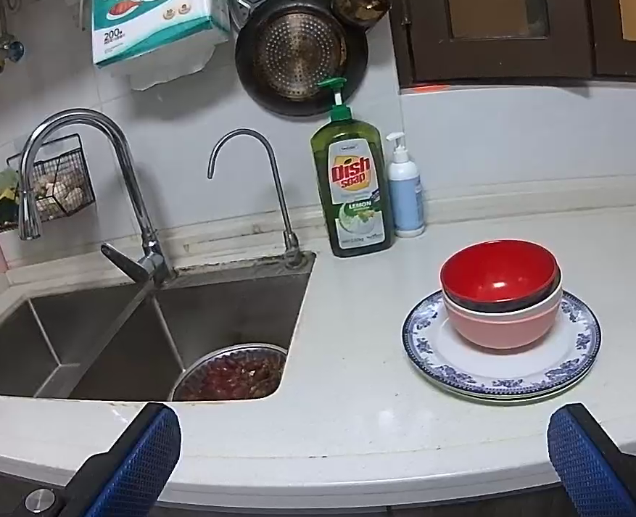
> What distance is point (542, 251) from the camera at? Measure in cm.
Estimated at 42.0 cm.
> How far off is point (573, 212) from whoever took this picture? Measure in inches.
Roughly 29.9 in.
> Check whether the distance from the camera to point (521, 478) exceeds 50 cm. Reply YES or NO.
NO.
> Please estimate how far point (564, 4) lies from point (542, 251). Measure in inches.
approx 19.8 in
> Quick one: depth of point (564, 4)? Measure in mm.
It's 591 mm away.
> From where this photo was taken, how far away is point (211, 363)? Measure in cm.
Somewhere near 78.2 cm.
